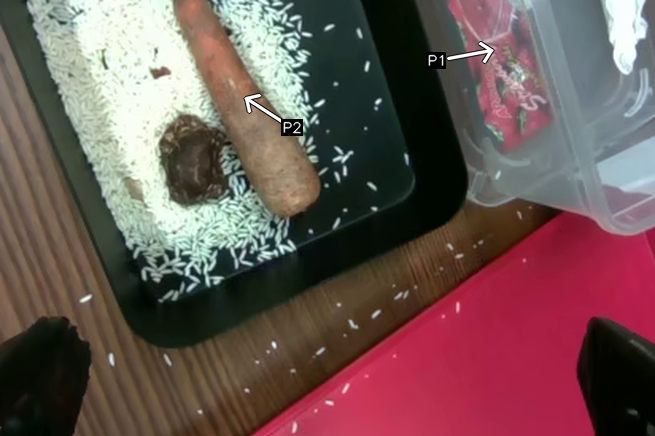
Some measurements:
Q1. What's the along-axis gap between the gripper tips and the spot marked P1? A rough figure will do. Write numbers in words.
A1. twenty-four centimetres

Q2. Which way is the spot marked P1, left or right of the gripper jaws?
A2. right

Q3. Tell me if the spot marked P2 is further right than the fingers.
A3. no

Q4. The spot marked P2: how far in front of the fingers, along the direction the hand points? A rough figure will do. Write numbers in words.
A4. seventeen centimetres

